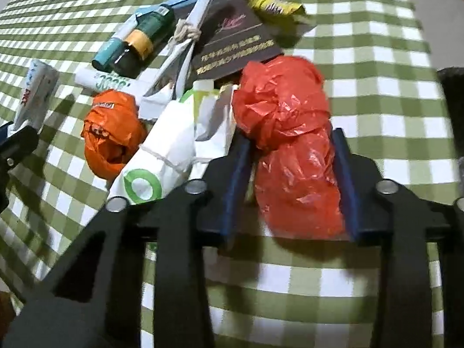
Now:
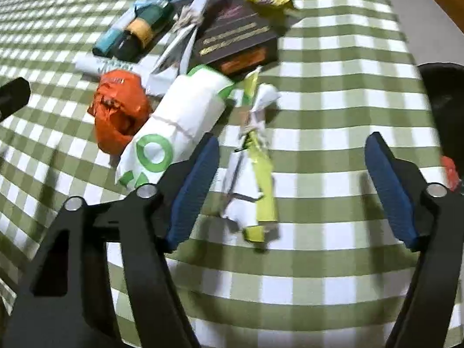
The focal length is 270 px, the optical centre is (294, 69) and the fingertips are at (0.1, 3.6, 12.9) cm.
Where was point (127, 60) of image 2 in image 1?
[125, 75]
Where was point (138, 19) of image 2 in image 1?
[137, 30]
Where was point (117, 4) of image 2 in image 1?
[121, 8]
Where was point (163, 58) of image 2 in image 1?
[156, 78]
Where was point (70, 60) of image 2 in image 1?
[72, 71]
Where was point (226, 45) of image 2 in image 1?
[225, 63]
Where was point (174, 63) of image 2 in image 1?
[169, 83]
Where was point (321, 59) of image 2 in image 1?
[333, 76]
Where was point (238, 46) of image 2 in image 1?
[238, 64]
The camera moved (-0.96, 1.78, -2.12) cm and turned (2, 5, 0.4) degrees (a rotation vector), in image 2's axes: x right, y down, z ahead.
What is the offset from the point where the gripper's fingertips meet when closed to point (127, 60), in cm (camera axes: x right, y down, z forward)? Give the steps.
Same point in image 1: (125, 75)
Lens distortion: large, but it has little effect on this depth
With the camera's turn undone = (125, 75) rotated by (-2, -5, -0.4) degrees = (90, 86)
Disparity in x = 90 - 127 = -37 px
Pixels from centre = 90 - 294 = -204 px
Depth = (focal length * move right - pixels from centre * move ahead) / disparity = (270 * (-0.96) - (-204) * (-2.12)) / (-37) = (-259.2 - 432.48) / (-37) = -691.68 / (-37) = 18.7 cm
Right of the camera ~ -13.4 cm
Down from the camera ~ -0.7 cm
From the fingertips = (right, down, depth) - fingertips = (-13.4, -0.7, 18.7) - (0.1, 3.6, 12.9) = (-13.5, -4.3, 5.8) cm
Would the fingertips close on that exact spot? no
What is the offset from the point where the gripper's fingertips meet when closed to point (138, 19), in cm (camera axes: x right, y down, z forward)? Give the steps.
Same point in image 1: (137, 30)
Lens distortion: large, but it has little effect on this depth
With the camera's turn undone = (137, 30) rotated by (-2, -5, -0.4) degrees = (104, 39)
Disparity in x = 104 - 138 = -34 px
Pixels from centre = 104 - 294 = -190 px
Depth = (focal length * move right - pixels from centre * move ahead) / disparity = (270 * (-0.96) - (-190) * (-2.12)) / (-34) = (-259.2 - 402.8) / (-34) = -662 / (-34) = 19.5 cm
Right of the camera ~ -13.0 cm
Down from the camera ~ -4.1 cm
From the fingertips = (right, down, depth) - fingertips = (-13.0, -4.1, 19.5) - (0.1, 3.6, 12.9) = (-13.1, -7.7, 6.6) cm
Would the fingertips close on that exact spot? no
